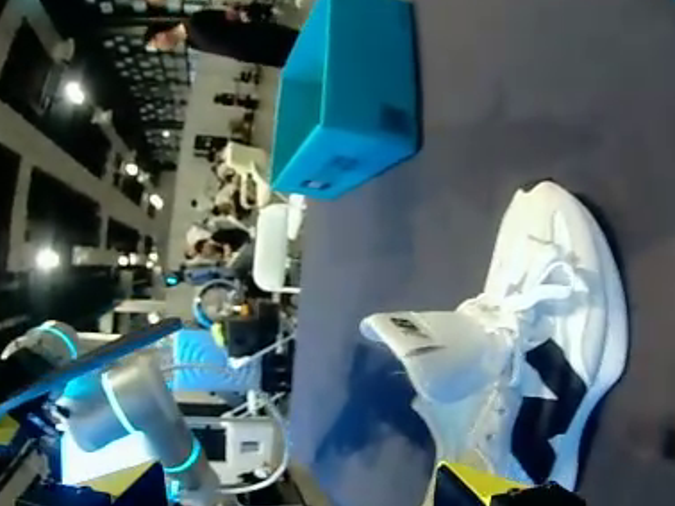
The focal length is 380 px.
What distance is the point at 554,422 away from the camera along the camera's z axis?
19.6 centimetres

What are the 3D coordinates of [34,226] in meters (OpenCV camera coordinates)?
(-5.413, -0.811, 5.235)

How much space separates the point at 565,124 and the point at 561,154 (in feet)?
0.095

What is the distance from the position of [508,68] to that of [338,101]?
0.718 ft

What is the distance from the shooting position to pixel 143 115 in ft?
22.325

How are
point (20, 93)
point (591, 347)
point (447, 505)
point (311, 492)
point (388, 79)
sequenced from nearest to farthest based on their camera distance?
point (447, 505) → point (591, 347) → point (388, 79) → point (311, 492) → point (20, 93)

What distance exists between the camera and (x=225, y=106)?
6836 mm

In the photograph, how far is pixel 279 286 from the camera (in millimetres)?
1792

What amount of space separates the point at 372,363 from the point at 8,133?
7137 millimetres

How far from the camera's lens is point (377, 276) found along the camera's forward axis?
0.596 metres

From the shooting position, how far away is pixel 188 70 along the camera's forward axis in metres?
6.699

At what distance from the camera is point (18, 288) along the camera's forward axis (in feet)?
15.898

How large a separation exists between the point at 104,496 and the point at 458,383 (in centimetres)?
16.8

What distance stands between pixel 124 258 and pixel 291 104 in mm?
7182

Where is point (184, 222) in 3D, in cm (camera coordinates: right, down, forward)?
(-292.4, -67.5, 688.4)

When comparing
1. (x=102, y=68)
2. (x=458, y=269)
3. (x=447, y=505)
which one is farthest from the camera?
(x=102, y=68)

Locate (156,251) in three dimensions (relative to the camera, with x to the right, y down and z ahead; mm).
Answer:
(-3606, -151, 6949)

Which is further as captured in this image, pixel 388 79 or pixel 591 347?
pixel 388 79

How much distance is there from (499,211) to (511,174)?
0.133ft

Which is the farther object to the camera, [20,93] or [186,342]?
[20,93]

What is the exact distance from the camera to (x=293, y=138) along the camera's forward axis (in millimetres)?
791

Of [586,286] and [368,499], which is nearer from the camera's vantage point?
[586,286]

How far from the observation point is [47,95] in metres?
5.149
